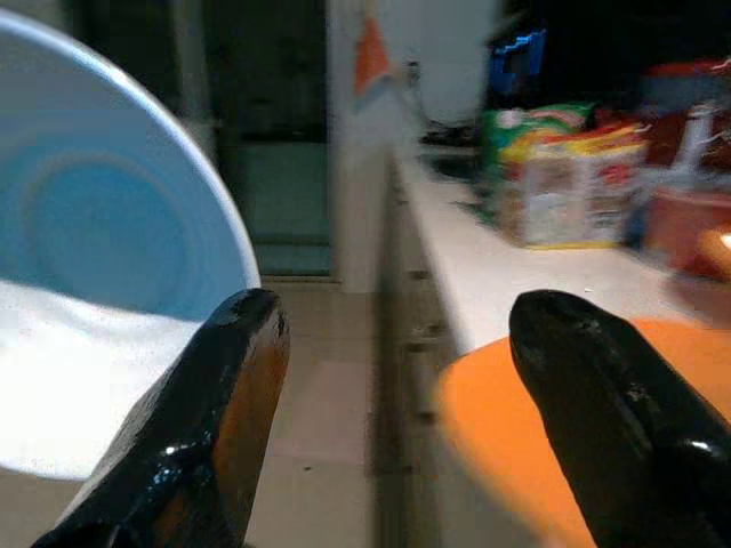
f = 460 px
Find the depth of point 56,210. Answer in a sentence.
It's roughly 0.195 m from the lens.
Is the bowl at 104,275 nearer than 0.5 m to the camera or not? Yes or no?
Yes.
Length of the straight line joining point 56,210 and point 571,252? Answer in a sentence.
The distance is about 0.499 m.
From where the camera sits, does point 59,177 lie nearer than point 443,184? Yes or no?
Yes.
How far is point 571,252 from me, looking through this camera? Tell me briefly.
Estimated at 0.531 m.
